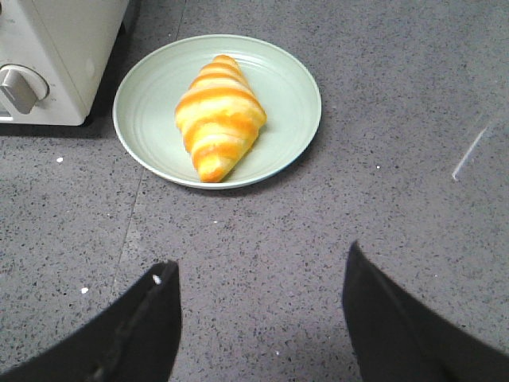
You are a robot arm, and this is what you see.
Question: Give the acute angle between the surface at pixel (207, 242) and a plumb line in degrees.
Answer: 90 deg

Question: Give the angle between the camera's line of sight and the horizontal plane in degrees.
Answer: 58 deg

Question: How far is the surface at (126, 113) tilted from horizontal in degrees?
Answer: 51 deg

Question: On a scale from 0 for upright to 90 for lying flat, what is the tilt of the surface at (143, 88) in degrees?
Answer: 44 deg

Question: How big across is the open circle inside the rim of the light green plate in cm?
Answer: 18.7 cm

